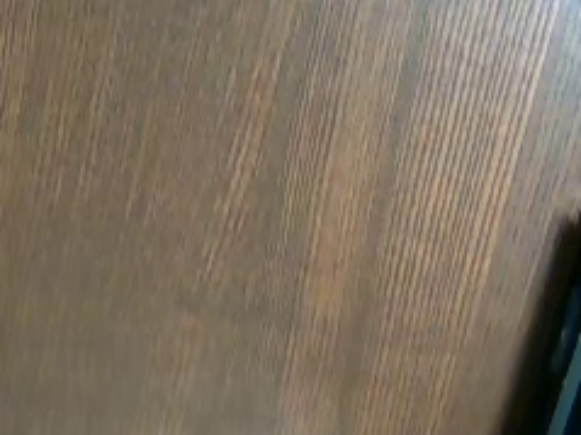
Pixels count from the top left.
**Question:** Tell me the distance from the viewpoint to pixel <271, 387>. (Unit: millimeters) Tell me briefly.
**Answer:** About 338 millimetres from the camera.

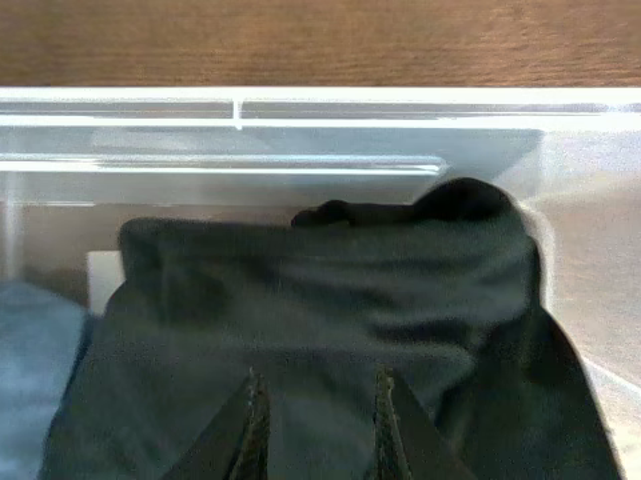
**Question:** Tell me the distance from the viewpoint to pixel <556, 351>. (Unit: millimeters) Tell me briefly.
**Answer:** About 171 millimetres from the camera.

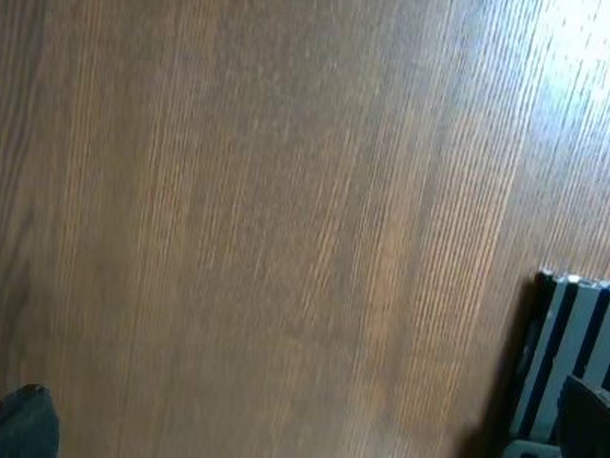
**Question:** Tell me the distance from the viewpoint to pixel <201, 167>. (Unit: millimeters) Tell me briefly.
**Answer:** About 297 millimetres from the camera.

